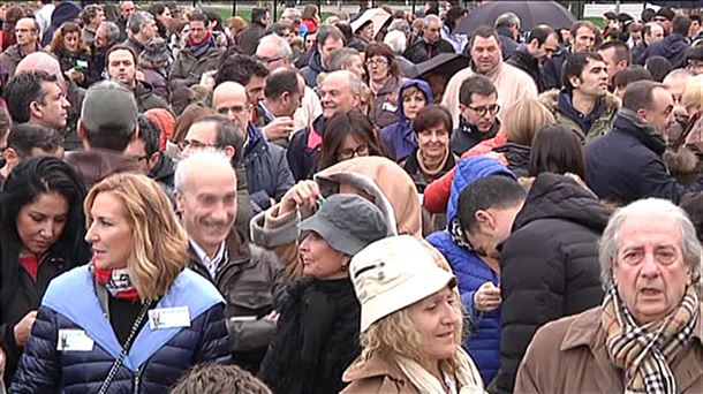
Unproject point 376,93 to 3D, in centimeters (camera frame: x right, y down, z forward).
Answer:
(21, -86, 2132)

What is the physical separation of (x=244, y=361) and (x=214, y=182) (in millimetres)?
769

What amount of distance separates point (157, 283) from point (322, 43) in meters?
17.1

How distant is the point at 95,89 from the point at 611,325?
473 centimetres

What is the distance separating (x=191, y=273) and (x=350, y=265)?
1020 millimetres

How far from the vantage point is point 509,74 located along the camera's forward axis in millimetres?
21232

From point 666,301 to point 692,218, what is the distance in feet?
6.94

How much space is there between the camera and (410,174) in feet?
49.6

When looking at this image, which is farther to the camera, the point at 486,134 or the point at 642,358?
the point at 486,134

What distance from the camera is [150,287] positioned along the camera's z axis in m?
8.26

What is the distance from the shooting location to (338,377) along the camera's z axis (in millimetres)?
8403

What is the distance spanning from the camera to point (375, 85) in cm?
2157

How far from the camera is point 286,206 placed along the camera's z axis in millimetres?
10189

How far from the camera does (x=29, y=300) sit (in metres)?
9.63

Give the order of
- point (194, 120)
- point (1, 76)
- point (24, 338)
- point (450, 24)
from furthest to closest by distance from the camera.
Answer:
point (450, 24) > point (1, 76) > point (194, 120) > point (24, 338)

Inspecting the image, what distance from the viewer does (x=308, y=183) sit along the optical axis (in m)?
10.1

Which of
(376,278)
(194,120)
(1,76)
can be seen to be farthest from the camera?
(1,76)

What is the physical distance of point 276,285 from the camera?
9645 millimetres

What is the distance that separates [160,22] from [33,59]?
1734cm

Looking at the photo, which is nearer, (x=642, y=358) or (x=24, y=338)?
(x=642, y=358)

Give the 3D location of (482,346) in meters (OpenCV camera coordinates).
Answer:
(0.53, 0.60, 10.24)

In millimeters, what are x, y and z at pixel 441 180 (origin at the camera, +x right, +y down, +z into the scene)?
(479, -88, 13458)

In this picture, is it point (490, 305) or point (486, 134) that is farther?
point (486, 134)
